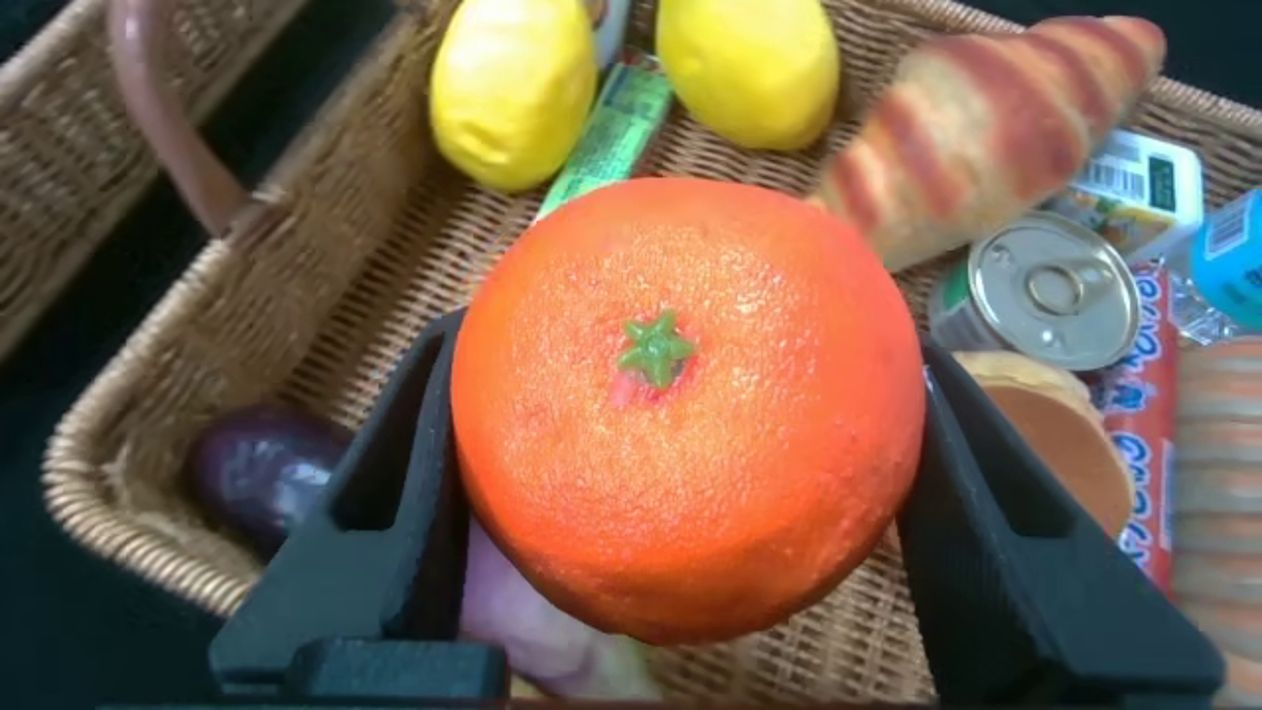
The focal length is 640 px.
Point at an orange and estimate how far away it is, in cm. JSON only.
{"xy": [691, 381], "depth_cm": 8.4}
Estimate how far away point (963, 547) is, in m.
0.085
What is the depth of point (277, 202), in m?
0.196
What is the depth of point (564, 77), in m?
0.229
